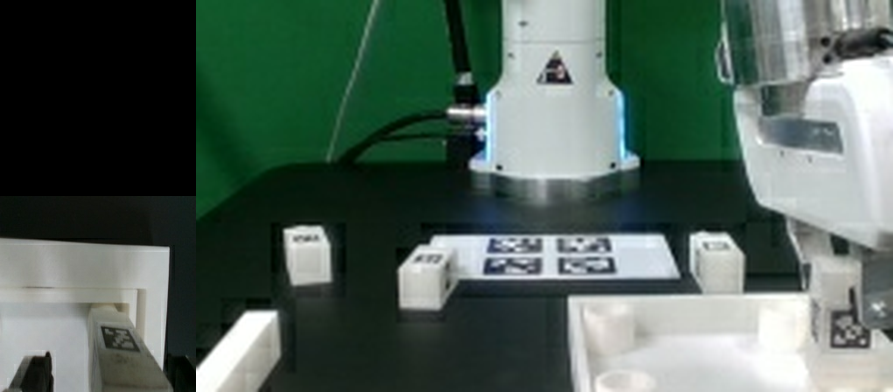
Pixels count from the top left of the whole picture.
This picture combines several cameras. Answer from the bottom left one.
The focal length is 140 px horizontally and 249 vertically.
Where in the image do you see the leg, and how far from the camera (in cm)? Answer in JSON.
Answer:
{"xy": [116, 340], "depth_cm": 7.9}

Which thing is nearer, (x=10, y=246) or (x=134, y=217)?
(x=10, y=246)

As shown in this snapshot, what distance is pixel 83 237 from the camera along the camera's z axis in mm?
135

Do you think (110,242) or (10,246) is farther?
(110,242)

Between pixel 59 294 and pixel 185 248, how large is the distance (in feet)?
0.437

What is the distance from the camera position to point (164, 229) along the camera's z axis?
0.473 feet

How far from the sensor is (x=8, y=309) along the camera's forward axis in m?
0.130

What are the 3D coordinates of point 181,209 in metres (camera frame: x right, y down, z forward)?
(0.086, -0.049, 0.144)

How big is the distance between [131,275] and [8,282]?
0.319 ft

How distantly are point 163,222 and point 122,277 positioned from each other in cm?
6.3

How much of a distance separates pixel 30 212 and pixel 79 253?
0.183 ft

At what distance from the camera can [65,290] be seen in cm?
11.1

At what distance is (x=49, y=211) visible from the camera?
12.9 centimetres

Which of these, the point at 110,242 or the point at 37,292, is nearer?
the point at 37,292

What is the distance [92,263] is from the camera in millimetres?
111

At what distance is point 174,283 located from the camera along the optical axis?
0.152 metres

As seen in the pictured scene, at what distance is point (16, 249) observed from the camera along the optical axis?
0.337 ft

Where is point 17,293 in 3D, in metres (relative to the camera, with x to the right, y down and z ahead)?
(-0.063, 0.000, 0.107)
